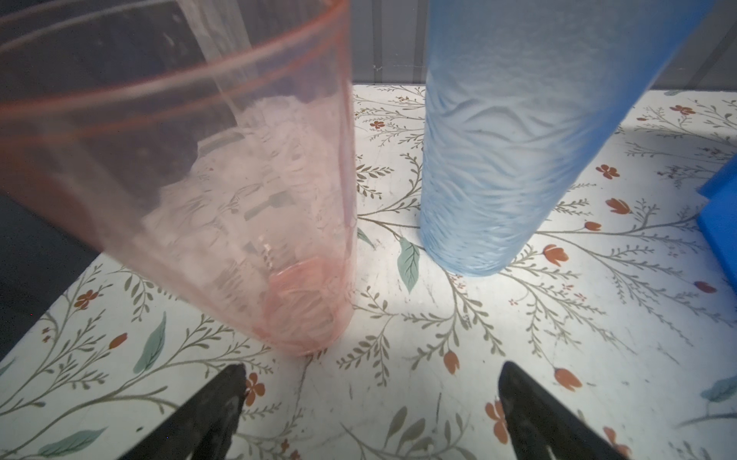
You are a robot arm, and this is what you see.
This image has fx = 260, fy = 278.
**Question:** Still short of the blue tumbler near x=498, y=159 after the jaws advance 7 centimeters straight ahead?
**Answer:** No

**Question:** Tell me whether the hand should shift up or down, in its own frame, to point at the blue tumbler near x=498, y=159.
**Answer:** You'd move up.

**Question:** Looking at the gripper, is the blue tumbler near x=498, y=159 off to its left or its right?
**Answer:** The answer is right.

